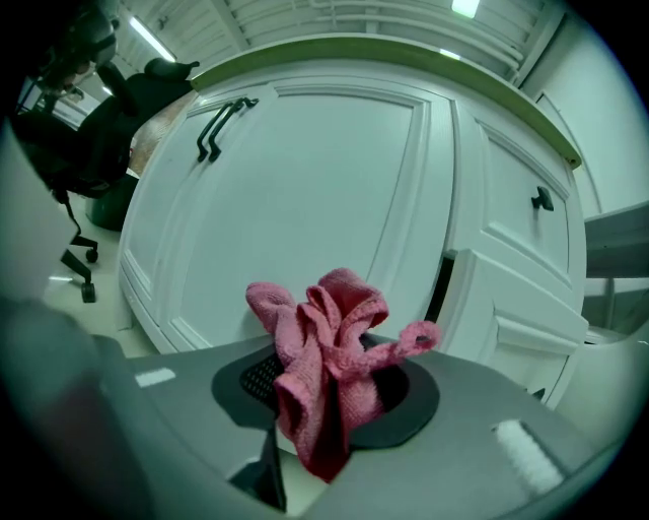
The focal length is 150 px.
**Question:** Point 329,117 is how far from the camera? Use centimeters. Reply in plain English.
**Answer:** That's 13.9 cm.

**Question:** What distance is point 281,127 from the camera at? Use centimeters. Reply in plain English.
**Answer:** The depth is 14.8 cm.

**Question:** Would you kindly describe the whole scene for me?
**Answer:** A wide-angle view from a gripper shows a crumpled pink cloth at its jaws, in front of a pale cabinet with panelled doors and drawers. A dark office chair stands on the left, and the ceiling above has bright lights and exposed pipes.

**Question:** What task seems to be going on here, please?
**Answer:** A gripper appears to be holding a cloth in front of a cabinet, perhaps to wipe it.

**Question:** Of the door panel at 305,193 and point 449,305, which is a longer way from the camera? Reply in plain English.
**Answer:** The door panel at 305,193 is more distant.

**Question:** Let me know the depth of the cloth at 335,314. Use centimeters. Reply in plain English.
**Answer:** Close to 9.1 cm.

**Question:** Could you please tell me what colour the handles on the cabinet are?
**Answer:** Black

